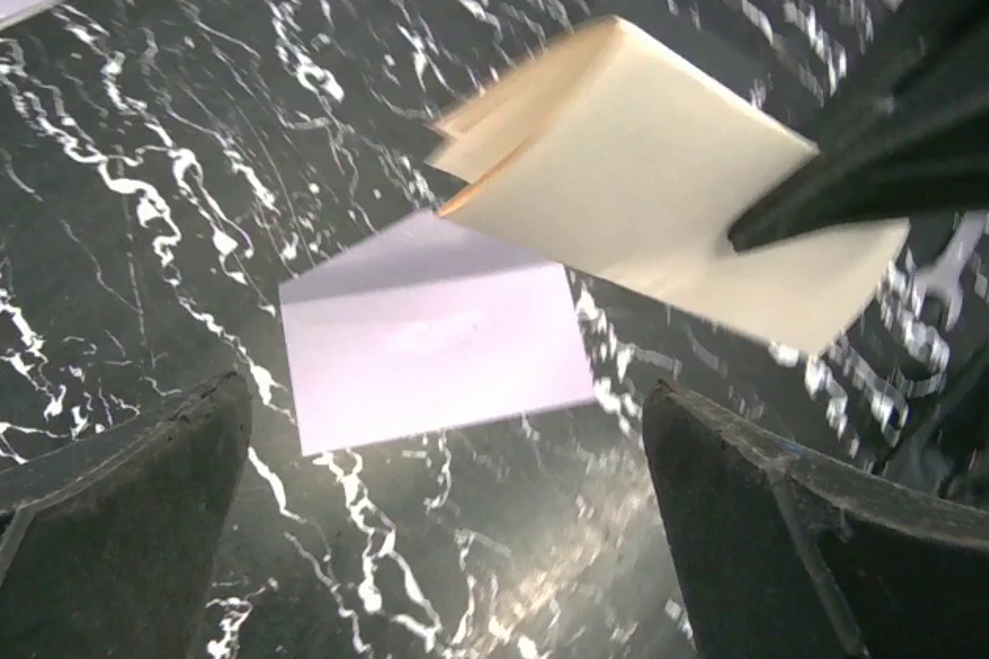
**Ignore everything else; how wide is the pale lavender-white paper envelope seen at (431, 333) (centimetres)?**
around 22.0 cm

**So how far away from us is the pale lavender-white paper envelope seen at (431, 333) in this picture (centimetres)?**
around 50.8 cm

